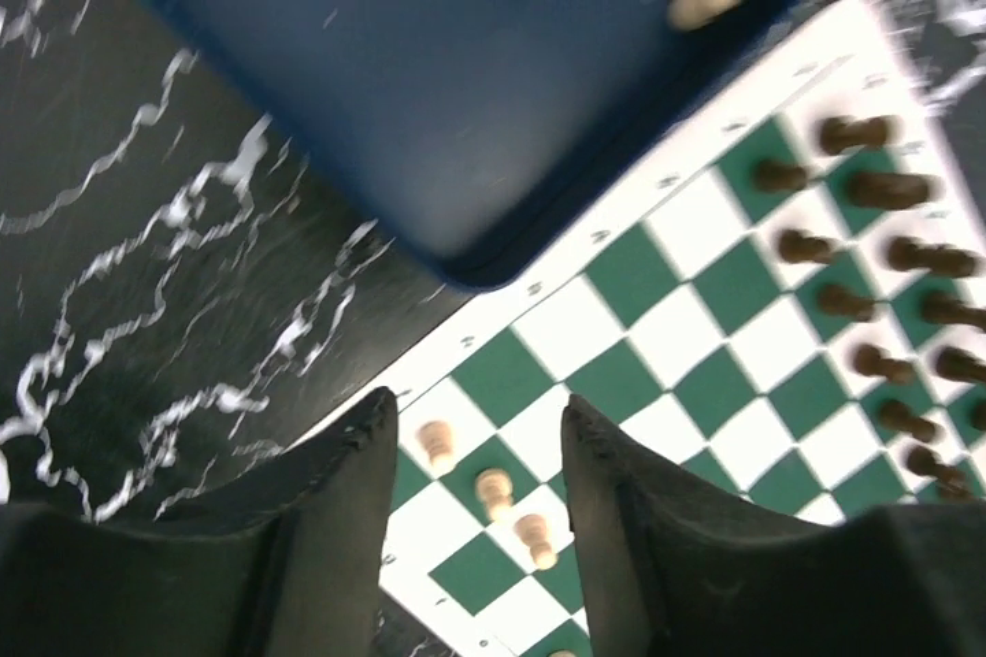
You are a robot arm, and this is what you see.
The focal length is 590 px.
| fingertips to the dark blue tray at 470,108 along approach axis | 13.8 centimetres |
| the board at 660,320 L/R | Right |
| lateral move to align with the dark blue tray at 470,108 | Left: 0.4 centimetres |
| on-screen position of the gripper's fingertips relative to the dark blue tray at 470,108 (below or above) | Below |
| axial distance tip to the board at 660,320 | 9.7 centimetres |
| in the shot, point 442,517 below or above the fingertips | Below |
